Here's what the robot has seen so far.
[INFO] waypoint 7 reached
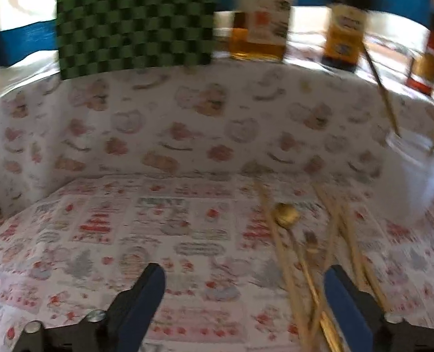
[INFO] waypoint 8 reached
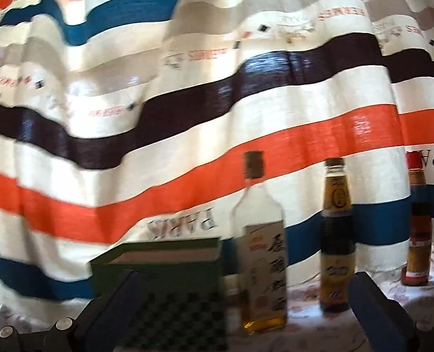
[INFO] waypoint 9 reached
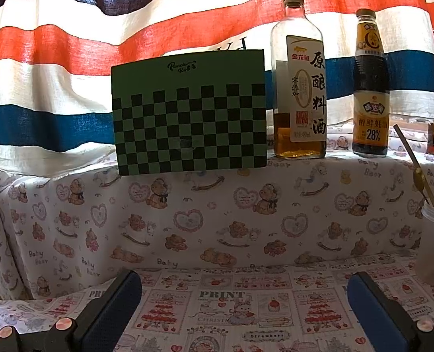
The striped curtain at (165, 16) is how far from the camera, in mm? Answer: approx. 294 mm
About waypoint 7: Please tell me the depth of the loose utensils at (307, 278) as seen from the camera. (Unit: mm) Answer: approx. 185 mm
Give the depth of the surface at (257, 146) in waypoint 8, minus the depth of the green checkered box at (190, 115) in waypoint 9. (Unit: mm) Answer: 93 mm
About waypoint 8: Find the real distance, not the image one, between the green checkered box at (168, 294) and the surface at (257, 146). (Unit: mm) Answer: approx. 232 mm
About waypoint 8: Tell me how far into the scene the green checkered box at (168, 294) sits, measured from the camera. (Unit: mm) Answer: approx. 261 mm
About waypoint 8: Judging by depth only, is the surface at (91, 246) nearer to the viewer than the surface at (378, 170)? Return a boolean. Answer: false
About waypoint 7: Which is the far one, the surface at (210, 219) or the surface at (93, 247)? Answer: the surface at (210, 219)
